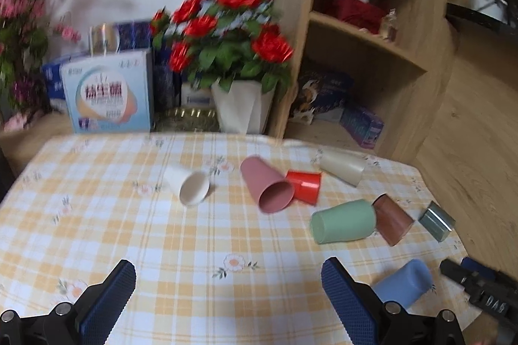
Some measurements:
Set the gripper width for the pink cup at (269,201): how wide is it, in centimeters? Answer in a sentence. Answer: To fit around the pink cup at (269,201), the fingers should spread 6.1 cm.
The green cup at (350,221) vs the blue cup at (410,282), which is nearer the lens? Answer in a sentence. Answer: Of the green cup at (350,221) and the blue cup at (410,282), the shallower in depth is the blue cup.
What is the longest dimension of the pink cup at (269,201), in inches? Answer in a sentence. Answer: The object referred to as the pink cup at (269,201) is roughly 4.6 in long.
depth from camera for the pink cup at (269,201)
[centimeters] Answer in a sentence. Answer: The estimated depth of the pink cup at (269,201) from the camera is 42.1 cm.
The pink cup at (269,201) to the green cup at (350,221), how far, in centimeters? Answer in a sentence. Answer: The straight-line distance between the pink cup at (269,201) and the green cup at (350,221) is 15.3 cm.
